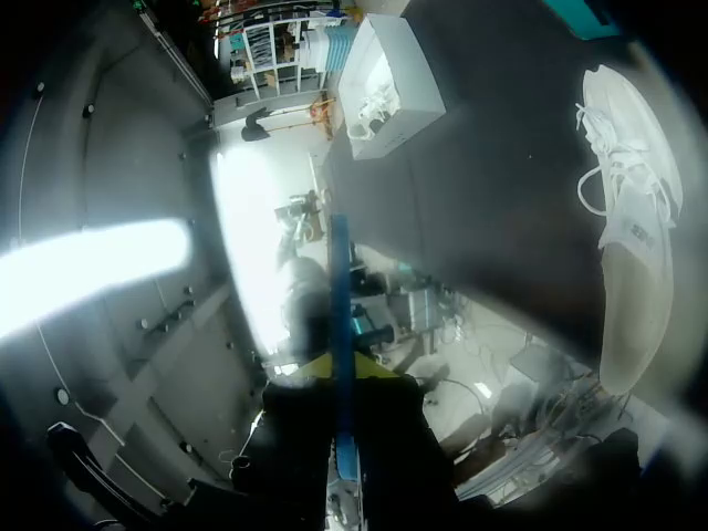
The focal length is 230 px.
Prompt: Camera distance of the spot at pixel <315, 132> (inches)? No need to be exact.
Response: 164 inches

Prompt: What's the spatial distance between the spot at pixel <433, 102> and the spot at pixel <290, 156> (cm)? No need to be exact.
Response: 443 centimeters

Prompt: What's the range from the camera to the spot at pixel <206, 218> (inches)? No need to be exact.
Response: 154 inches

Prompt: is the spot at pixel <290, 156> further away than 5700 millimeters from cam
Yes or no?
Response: no

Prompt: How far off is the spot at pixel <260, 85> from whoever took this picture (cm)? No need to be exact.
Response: 341 centimeters

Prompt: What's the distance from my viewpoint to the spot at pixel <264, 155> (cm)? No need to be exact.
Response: 405 centimeters

